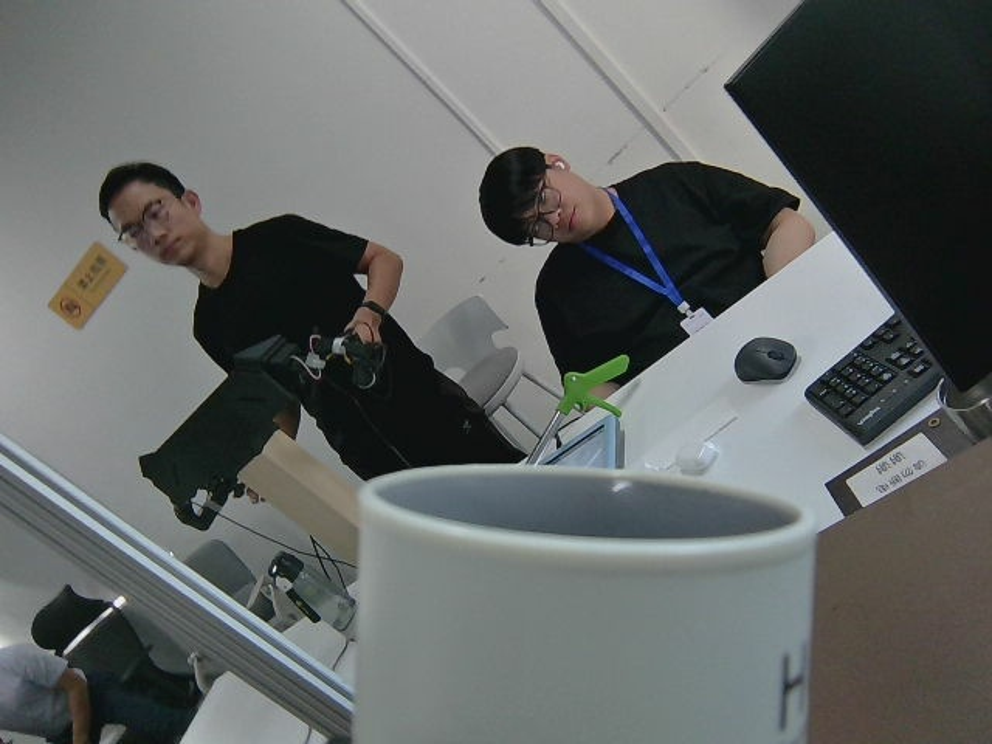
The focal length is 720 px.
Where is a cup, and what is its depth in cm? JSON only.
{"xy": [582, 622], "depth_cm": 10.4}
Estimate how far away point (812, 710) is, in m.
0.508
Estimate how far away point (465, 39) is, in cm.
226.7
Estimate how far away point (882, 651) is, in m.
0.501
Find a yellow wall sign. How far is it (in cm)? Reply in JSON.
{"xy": [87, 285], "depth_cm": 276.1}
